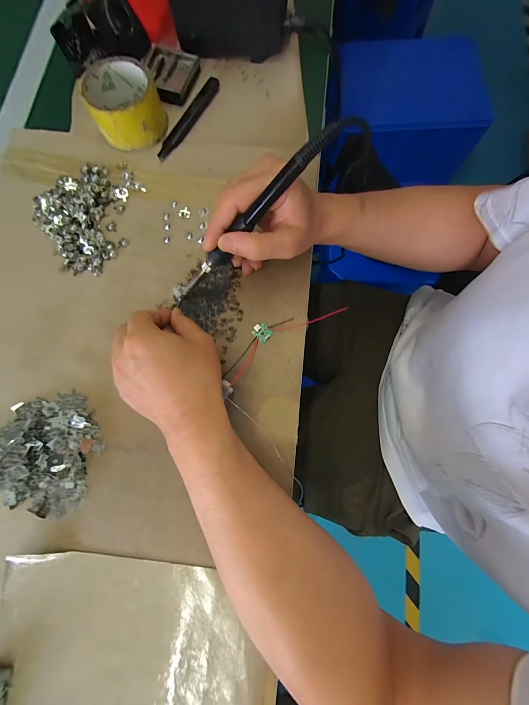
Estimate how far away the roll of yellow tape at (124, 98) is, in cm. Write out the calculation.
Edge pixels: (102, 60), (147, 149)
Actual size across the view ≈ 12.4 cm
Apparent size = √((147 − 102)² + (149 − 60)²) = 100 px
Focal length ≈ 270 px
Distance = focal length × actual size ÷ apparent size = 270 × 12.4 ÷ 100 = 33.5 cm
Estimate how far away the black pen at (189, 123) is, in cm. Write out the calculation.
Edge pixels: (218, 79), (159, 160)
Actual size across the view ≈ 12.9 cm
Apparent size = √((218 − 159)² + (160 − 79)²) = 100 px
Distance = focal length × actual size ÷ apparent size = 270 × 12.9 ÷ 100 = 34.8 cm
